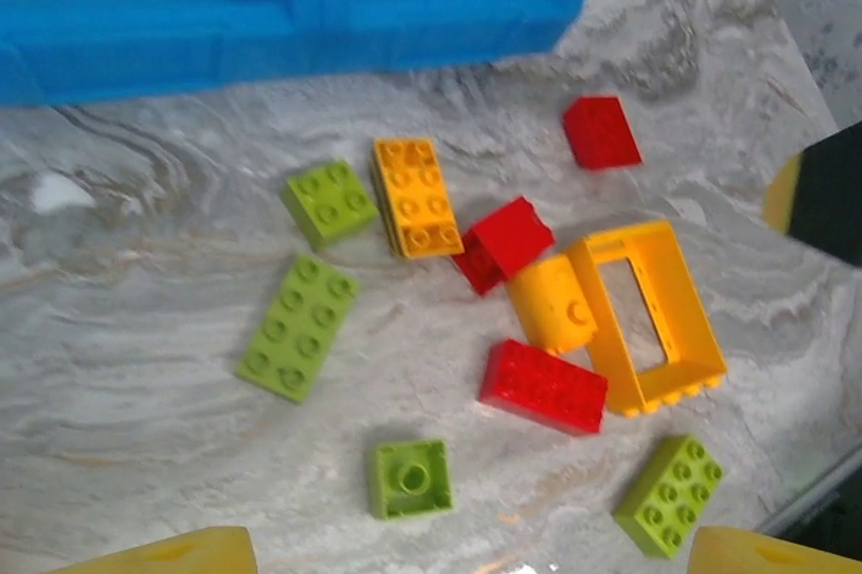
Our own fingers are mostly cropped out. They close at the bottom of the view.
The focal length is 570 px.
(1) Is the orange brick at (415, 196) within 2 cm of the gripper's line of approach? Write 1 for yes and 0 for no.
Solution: 0
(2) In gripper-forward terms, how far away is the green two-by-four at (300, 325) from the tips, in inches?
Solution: 6.4 in
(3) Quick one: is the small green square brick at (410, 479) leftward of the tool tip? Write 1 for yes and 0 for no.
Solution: 1
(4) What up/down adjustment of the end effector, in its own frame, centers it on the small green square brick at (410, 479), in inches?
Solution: 3.5 in down
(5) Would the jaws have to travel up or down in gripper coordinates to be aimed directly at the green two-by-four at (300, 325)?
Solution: down
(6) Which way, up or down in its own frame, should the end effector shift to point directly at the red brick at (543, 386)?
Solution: down
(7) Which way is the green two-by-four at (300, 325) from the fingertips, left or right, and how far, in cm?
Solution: 7.6 cm left
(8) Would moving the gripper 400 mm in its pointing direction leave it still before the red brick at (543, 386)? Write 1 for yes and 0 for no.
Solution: 0
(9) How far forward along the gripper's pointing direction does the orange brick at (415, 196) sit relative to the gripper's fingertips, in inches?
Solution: 8.5 in
